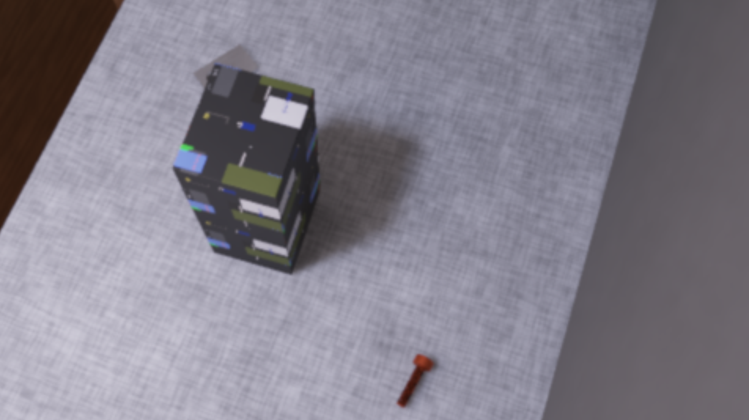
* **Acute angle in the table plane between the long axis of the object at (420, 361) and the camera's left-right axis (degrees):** 62
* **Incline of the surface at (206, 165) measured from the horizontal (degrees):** 0
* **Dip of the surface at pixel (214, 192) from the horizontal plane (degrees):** 90
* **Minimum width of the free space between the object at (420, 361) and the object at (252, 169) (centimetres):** 17.6
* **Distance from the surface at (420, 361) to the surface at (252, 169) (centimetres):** 31.0
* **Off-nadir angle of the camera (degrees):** 22
